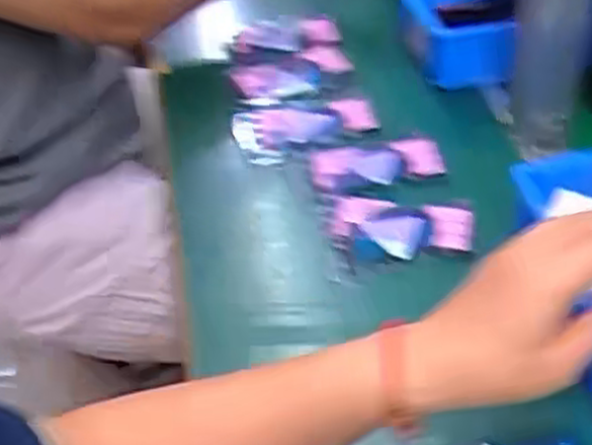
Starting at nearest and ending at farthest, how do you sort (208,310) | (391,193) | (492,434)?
(492,434) < (208,310) < (391,193)

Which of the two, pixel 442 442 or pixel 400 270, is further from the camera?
pixel 400 270

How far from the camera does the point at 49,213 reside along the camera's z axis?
2.740 ft

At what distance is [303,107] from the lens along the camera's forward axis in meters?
0.748

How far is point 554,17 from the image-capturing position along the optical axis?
67.9 cm

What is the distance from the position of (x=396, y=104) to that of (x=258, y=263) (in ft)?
0.819

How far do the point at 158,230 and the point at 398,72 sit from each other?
0.307 m

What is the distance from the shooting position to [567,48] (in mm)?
708

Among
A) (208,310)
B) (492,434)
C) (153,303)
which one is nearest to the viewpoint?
(492,434)

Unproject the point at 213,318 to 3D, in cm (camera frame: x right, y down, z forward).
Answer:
(-5.9, 7.0, 58.1)

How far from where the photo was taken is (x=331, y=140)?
0.692 metres

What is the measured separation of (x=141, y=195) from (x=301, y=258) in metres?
0.326

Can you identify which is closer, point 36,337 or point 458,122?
point 458,122

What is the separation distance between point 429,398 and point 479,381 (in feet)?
0.086

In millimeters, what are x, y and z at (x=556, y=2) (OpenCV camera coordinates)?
(220, -186, 665)

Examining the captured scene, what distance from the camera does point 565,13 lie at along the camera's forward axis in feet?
2.209

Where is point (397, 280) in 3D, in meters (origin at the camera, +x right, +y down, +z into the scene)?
(0.075, 0.042, 0.580)

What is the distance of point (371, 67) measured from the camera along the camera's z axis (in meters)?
0.801

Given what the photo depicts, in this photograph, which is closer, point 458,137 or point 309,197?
point 309,197

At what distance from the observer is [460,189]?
62.4cm

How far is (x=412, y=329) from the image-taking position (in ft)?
1.341

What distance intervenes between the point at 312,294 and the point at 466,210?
13.5cm

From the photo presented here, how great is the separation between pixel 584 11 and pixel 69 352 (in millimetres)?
640
